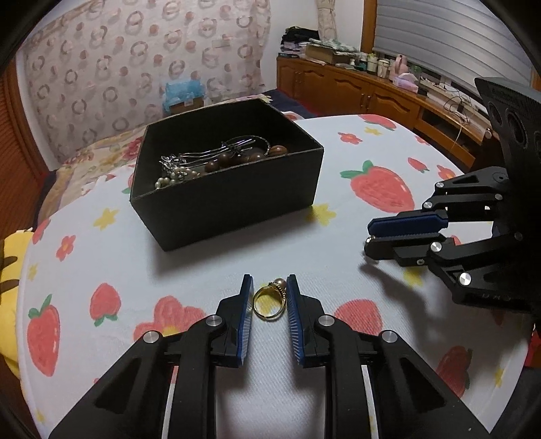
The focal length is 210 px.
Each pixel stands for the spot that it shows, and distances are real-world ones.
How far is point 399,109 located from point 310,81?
2.876ft

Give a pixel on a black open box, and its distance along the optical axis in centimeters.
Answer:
[216,206], 13.1 centimeters

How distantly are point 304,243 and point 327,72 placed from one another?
1709 millimetres

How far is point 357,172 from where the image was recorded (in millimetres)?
206

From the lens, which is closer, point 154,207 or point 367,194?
point 154,207

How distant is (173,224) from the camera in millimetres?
127

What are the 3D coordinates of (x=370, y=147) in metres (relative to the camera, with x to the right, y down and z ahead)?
(0.137, -0.112, 0.244)

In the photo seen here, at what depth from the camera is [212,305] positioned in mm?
122

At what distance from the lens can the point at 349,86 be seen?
3.783 feet

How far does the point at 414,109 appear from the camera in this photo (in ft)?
2.744

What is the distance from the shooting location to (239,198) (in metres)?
0.134

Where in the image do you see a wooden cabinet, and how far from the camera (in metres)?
(372, 95), 1.037 metres

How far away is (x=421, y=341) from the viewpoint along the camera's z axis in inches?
3.95

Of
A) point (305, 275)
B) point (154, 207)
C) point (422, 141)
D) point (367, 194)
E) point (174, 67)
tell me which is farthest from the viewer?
point (174, 67)

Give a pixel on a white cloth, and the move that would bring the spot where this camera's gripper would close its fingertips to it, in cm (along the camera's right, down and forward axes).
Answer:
(338, 243), offset (5.2, -2.4, 2.1)

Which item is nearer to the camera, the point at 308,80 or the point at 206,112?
the point at 206,112

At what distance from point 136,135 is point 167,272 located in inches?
46.03

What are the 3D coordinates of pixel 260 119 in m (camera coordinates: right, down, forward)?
(-0.011, -0.122, 0.205)

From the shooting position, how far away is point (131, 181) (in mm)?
202

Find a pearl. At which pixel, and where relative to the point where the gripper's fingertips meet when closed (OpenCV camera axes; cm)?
(269, 301), offset (0.0, 1.0, -0.5)

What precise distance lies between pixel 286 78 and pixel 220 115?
2.051 meters
